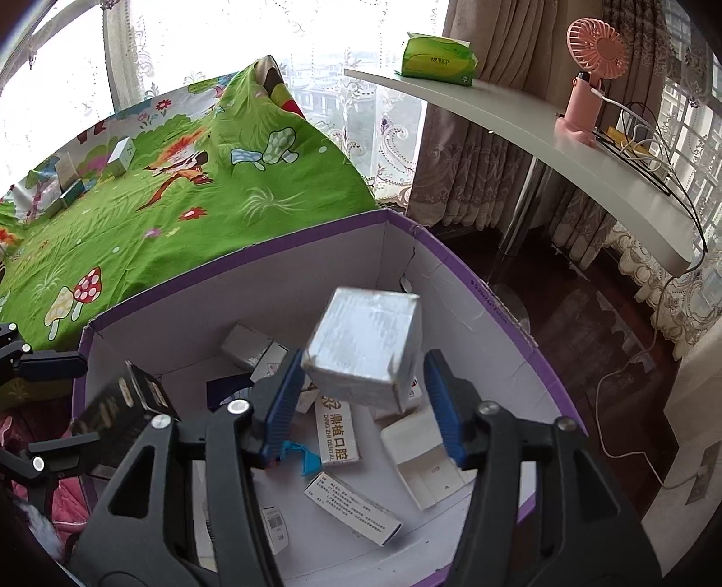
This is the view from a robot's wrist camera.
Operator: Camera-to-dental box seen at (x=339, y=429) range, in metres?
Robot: 0.206 metres
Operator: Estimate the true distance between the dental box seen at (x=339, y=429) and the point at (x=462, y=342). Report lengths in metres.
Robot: 0.126 metres
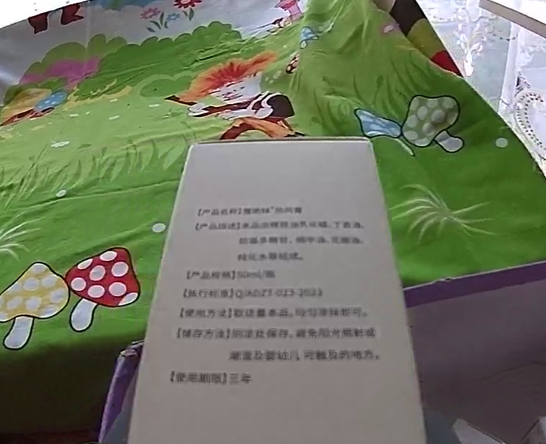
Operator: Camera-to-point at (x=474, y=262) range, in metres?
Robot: 0.250 metres
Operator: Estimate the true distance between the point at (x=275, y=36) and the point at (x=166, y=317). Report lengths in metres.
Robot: 0.551 metres
